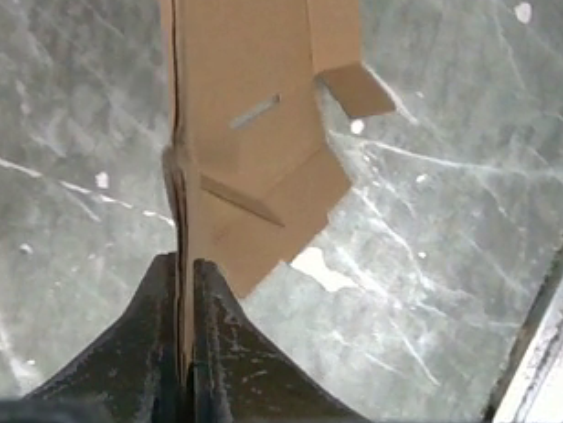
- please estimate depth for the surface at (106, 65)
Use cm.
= 37.1
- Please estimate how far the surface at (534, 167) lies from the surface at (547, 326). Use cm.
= 9.4
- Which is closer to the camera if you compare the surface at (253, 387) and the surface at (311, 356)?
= surface at (253, 387)
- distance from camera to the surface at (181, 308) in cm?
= 11.0
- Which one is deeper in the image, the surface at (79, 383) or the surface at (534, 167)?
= surface at (534, 167)
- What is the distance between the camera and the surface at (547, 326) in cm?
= 43.7
